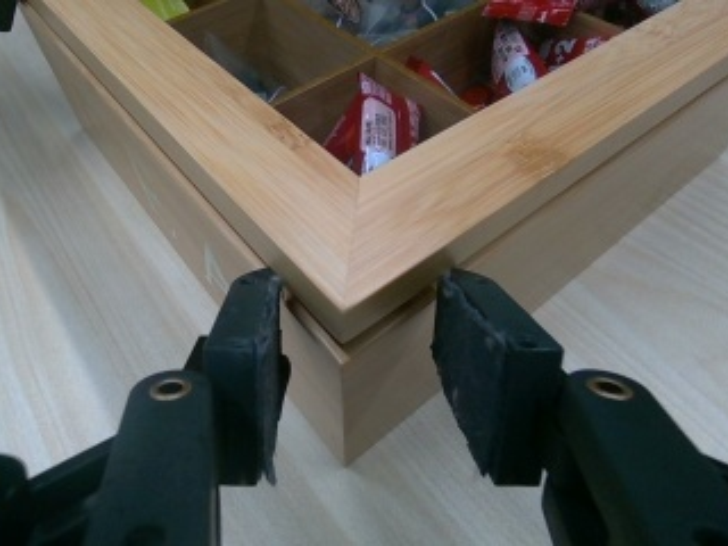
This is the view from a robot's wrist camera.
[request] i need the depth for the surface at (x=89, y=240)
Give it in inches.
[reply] 8.3 inches
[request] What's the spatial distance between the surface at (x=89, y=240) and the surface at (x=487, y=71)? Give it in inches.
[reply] 7.3 inches
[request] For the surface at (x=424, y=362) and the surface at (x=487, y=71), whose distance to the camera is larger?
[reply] the surface at (x=487, y=71)
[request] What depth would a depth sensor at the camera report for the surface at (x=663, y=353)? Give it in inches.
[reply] 7.3 inches
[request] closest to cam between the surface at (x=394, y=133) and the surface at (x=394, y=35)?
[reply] the surface at (x=394, y=133)
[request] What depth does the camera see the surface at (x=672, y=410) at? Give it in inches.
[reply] 6.8 inches
